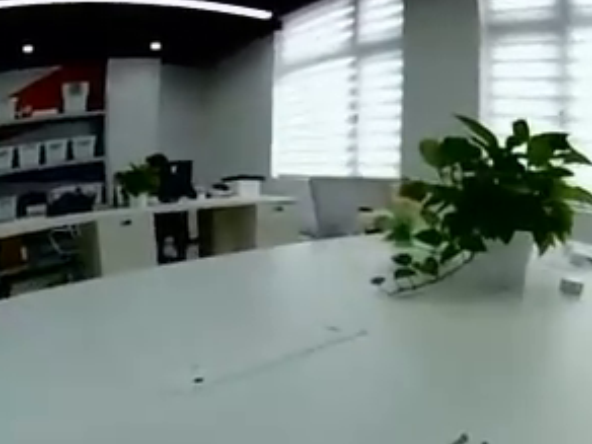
The camera's distance to the spot at (489, 80) comes out to 8.1 feet.
From where the picture was taken, the spot at (33, 319) is about 2.1 feet away.
The spot at (92, 288) appears at a camera distance of 2.7 feet.
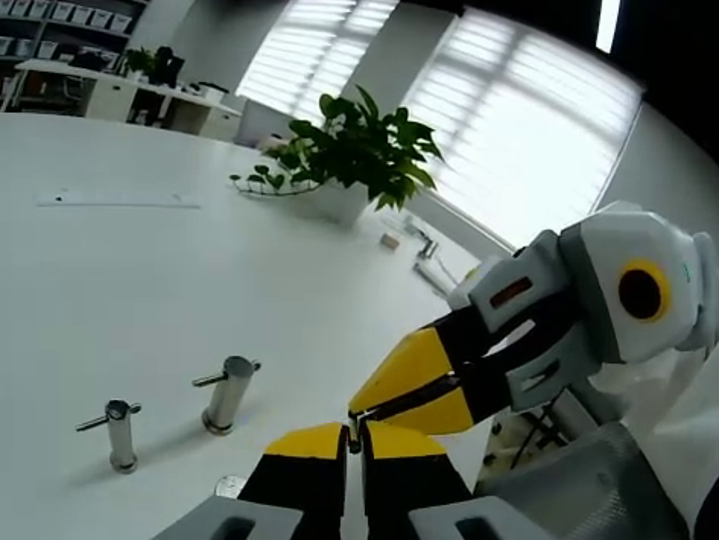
The camera's distance to the spot at (253, 15) comes out to 11.0 feet.
From where the picture was taken, the spot at (253, 31) is about 11.0 feet away.
The spot at (555, 99) appears at a camera distance of 6.1 feet.
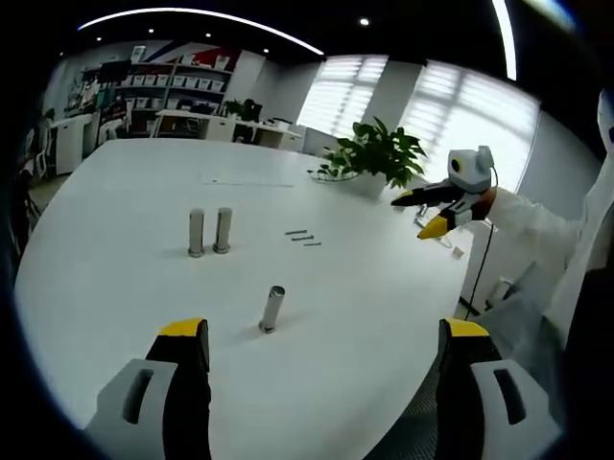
The camera's distance to the spot at (419, 85) comes out to 6.5 feet.
From where the picture was taken, the spot at (476, 135) is about 5.3 feet away.
The spot at (323, 77) appears at a camera distance of 10.6 feet.
